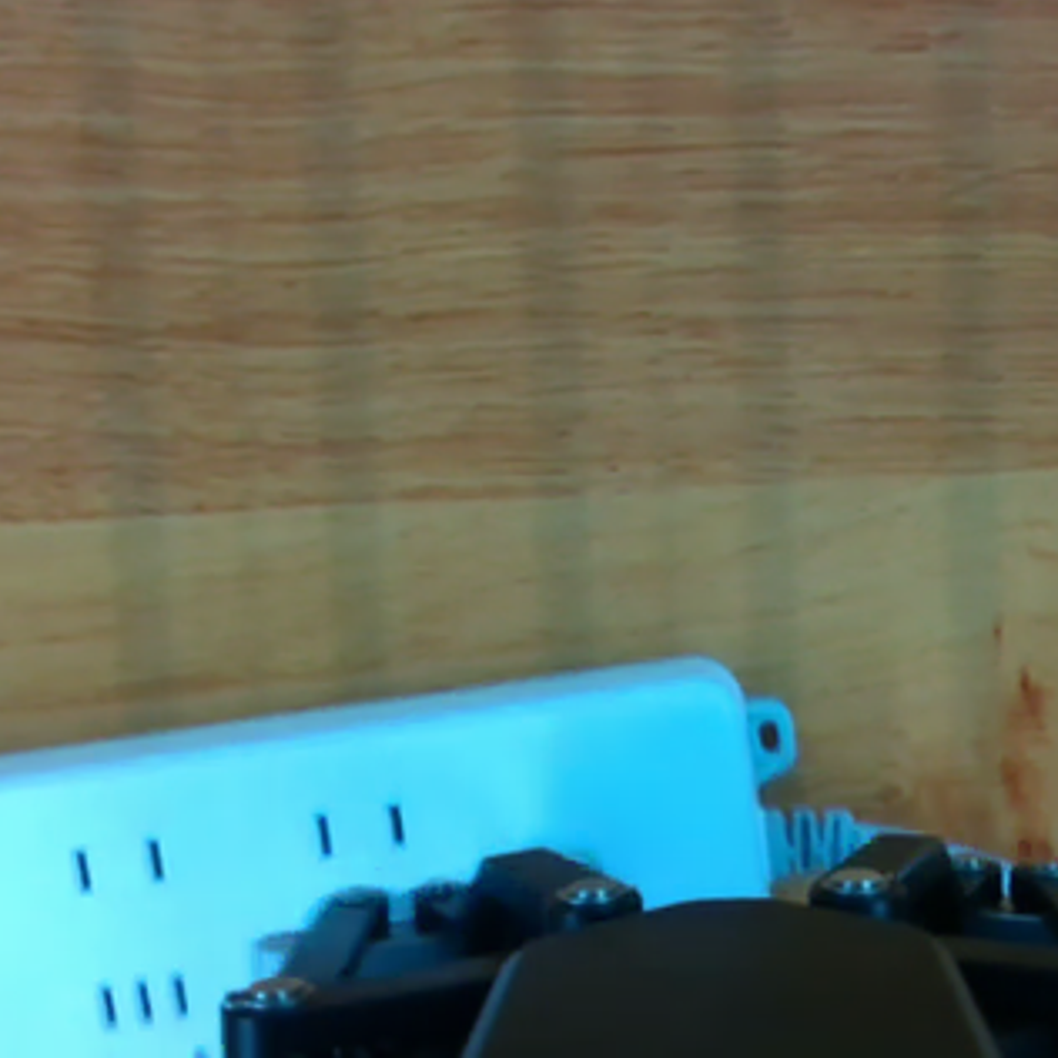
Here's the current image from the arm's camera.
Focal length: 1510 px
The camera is 29.0 centimeters above the work surface.
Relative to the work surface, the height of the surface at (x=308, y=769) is 2.7 centimeters.
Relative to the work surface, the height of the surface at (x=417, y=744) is 2.7 centimeters.
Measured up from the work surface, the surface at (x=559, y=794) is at 2.6 centimeters.
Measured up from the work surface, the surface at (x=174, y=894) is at 2.8 centimeters.
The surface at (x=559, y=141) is 0.0 centimeters above the work surface.
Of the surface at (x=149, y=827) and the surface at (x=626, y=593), the surface at (x=626, y=593) is lower.
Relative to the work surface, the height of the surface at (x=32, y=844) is 2.7 centimeters.
